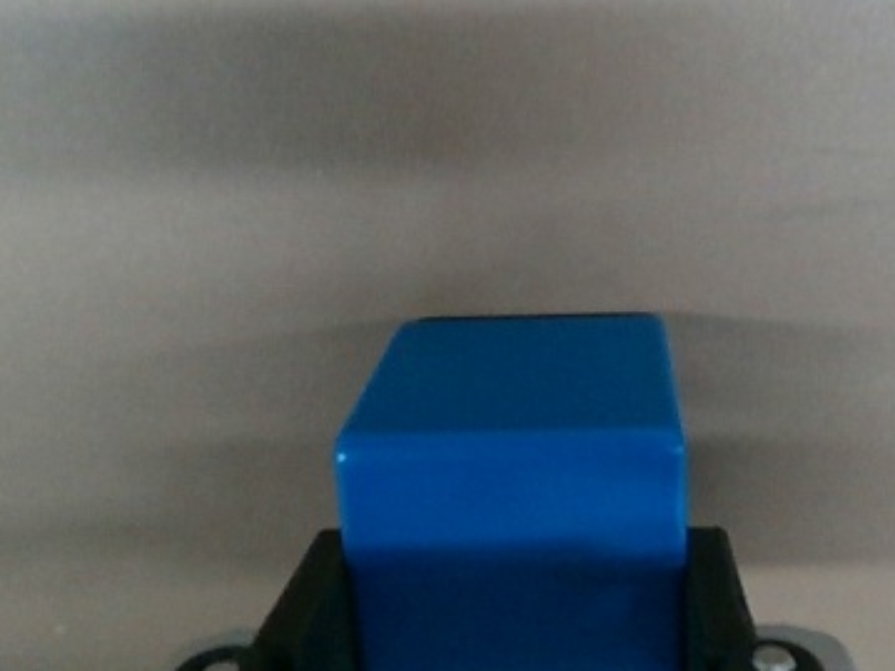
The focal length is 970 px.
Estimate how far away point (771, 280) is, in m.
0.17
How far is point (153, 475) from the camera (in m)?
0.19
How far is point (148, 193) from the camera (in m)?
0.17
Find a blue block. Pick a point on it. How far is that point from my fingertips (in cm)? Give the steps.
Where the fingertips would meet: pixel (520, 572), depth ≈ 16.4 cm
Blue block: pixel (509, 452), depth ≈ 13.5 cm
Ahead = object depth - fingertip depth = 13.5 - 16.4 = -2.9 cm
Right of the fingertips ≈ 0.0 cm
Down from the fingertips ≈ -2.7 cm
Straight-line distance = √(ahead² + right² + down²) = √((-2.9)² + 0.0² + (-2.7)²) = 4.0 cm
